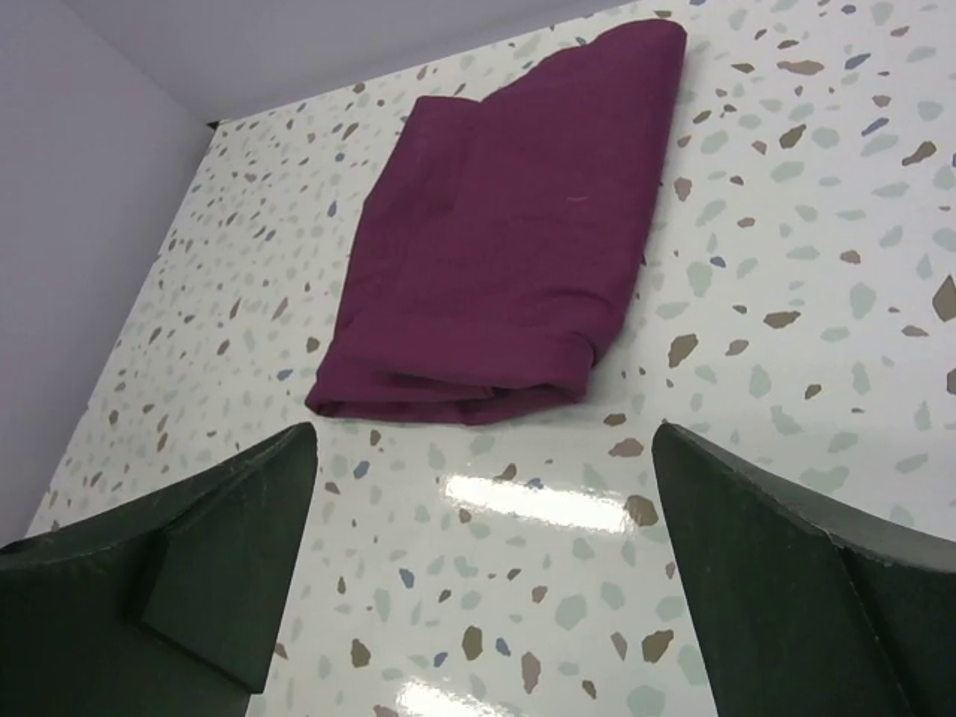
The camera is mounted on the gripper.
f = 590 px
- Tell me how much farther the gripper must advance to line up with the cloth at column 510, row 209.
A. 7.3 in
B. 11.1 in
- B
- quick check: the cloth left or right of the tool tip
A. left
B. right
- B
